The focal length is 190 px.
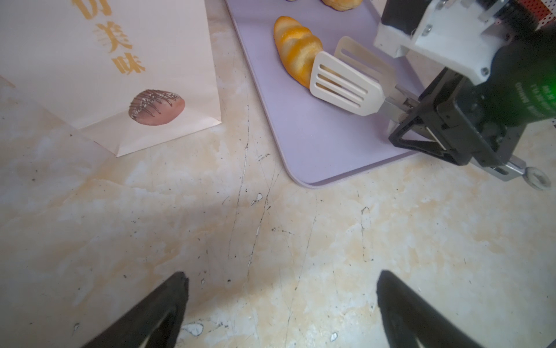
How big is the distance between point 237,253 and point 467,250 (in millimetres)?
286

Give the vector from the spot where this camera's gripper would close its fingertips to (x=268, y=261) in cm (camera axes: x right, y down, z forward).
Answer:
(-1.3, 3.1, 9.8)

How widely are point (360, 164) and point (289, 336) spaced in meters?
0.190

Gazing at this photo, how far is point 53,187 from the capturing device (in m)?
0.172

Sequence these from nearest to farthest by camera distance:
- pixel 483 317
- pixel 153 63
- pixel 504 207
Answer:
1. pixel 153 63
2. pixel 483 317
3. pixel 504 207

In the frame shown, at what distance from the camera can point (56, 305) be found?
14.8 cm

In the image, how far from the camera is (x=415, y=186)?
10.33 inches

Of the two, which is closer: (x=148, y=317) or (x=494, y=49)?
(x=148, y=317)

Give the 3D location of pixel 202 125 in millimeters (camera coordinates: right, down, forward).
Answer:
(-88, -47, 215)

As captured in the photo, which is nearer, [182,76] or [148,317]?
[148,317]

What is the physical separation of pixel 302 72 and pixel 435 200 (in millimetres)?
238

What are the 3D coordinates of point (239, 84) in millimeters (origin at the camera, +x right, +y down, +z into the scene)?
(-56, -104, 252)

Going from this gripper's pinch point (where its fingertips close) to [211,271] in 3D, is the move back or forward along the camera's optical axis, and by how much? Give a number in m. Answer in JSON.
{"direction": "forward", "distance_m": 0.084}

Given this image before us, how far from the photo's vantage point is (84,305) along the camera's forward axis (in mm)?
152

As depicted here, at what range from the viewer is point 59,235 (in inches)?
6.38

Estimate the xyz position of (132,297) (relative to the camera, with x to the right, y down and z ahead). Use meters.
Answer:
(-0.123, 0.096, 0.160)

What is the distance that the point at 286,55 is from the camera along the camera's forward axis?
0.844 feet

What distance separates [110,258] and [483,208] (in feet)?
1.459

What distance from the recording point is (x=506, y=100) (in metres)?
0.136

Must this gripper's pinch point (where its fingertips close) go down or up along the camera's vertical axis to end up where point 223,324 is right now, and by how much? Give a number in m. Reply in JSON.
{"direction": "down", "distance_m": 0.072}

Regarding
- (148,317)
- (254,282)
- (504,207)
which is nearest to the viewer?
(148,317)

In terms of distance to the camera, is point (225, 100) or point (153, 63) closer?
point (153, 63)

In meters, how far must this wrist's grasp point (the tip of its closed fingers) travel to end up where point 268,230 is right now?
0.108

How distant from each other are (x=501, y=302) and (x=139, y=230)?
40.8 centimetres

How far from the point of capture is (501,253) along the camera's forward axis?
258 millimetres

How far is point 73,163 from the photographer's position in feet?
0.595

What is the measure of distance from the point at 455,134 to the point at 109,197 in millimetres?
300
